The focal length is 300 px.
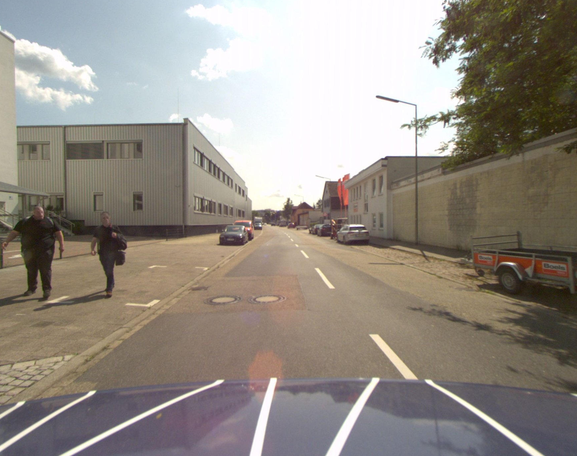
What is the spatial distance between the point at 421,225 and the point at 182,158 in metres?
20.7

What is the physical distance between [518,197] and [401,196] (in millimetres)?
10666

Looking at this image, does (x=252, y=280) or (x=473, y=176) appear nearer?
(x=252, y=280)

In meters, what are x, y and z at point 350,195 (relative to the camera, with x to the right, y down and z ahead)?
(7.28, -3.90, 36.66)

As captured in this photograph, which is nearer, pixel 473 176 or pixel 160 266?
pixel 160 266

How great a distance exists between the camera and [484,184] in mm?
12829

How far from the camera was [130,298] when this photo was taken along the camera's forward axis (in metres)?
6.61

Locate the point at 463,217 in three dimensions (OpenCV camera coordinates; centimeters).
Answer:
(801, -46, 1437)

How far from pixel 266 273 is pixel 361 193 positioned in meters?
23.4

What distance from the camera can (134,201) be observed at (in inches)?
1074

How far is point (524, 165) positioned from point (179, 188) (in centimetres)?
2457

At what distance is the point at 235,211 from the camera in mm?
53480

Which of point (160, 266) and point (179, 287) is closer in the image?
point (179, 287)

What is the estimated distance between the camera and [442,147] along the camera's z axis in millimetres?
14388

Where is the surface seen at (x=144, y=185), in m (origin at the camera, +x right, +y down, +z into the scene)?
(-13.36, -3.88, 27.22)

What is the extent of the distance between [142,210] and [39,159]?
10.8 metres

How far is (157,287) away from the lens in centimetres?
786

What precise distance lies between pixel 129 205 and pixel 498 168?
89.8ft

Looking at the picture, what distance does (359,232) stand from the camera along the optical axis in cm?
2149

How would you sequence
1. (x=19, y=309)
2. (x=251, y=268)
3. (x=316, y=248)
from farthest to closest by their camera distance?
(x=316, y=248) > (x=251, y=268) > (x=19, y=309)

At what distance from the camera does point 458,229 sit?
14.8 meters

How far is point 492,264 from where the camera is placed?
7.53 m

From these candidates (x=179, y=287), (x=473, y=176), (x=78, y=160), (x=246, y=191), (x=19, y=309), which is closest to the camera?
(x=19, y=309)
